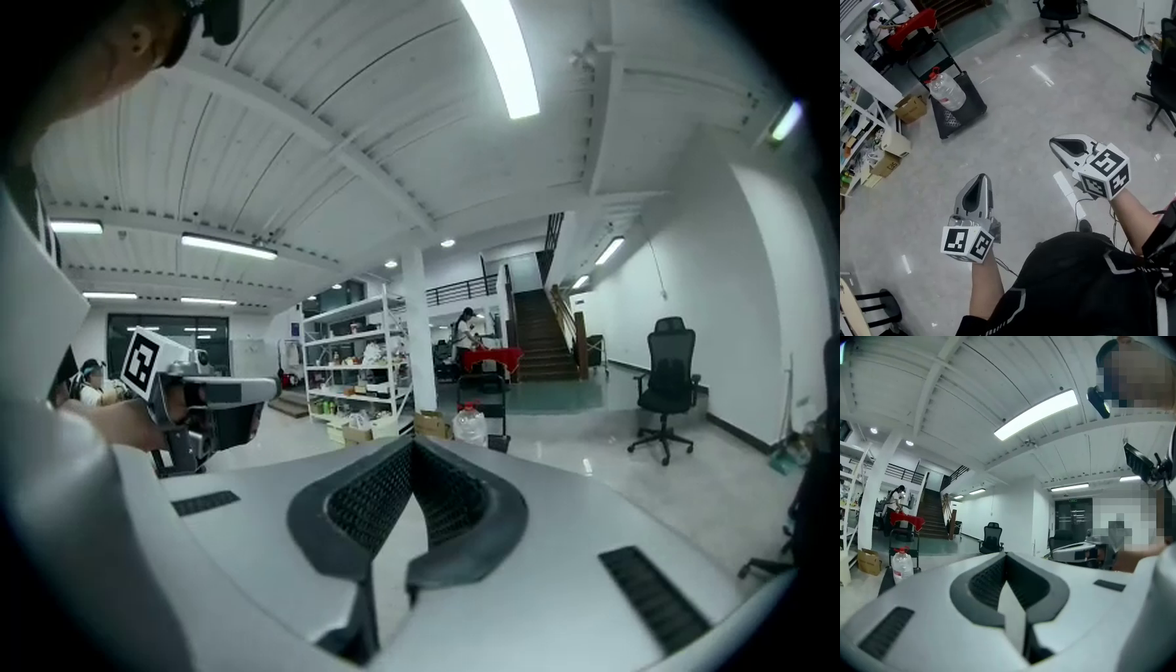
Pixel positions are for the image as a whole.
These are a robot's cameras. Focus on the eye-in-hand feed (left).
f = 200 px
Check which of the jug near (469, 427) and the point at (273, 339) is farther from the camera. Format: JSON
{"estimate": "point at (273, 339)"}
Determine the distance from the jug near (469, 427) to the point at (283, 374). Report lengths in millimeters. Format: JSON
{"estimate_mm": 6028}
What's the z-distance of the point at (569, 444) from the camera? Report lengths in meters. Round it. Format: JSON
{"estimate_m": 1.63}
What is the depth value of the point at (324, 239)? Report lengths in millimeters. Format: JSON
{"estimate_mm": 2605}
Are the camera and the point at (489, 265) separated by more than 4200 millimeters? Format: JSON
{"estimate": true}
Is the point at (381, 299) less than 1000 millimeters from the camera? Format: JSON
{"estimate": false}
